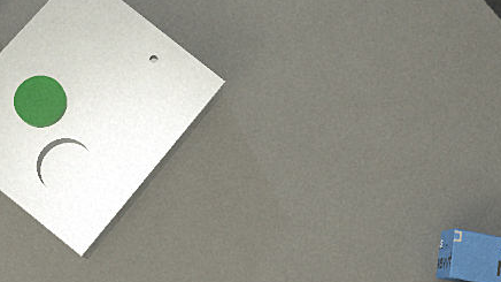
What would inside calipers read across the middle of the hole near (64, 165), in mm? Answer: 33 millimeters
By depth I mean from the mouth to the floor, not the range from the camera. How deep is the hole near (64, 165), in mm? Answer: 18 millimeters
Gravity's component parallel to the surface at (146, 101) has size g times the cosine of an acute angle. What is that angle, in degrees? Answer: 90°
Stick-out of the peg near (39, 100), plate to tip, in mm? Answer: 8 millimeters
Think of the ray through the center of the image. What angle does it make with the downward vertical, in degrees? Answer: 11°
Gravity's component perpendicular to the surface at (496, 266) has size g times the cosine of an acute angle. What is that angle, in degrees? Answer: 0°
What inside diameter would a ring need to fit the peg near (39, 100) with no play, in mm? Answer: 30 millimeters
